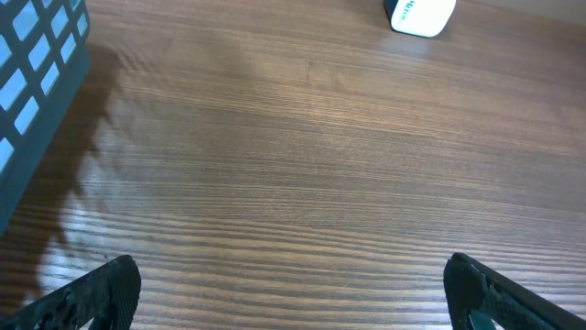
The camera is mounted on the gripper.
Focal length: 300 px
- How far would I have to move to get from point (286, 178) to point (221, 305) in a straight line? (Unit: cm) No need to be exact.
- 12 cm
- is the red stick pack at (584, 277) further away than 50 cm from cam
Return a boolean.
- This image doesn't seem to have a red stick pack in it.
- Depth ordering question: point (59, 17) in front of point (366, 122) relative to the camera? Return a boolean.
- true
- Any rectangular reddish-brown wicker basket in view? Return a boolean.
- false
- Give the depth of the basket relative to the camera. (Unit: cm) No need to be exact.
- 19 cm
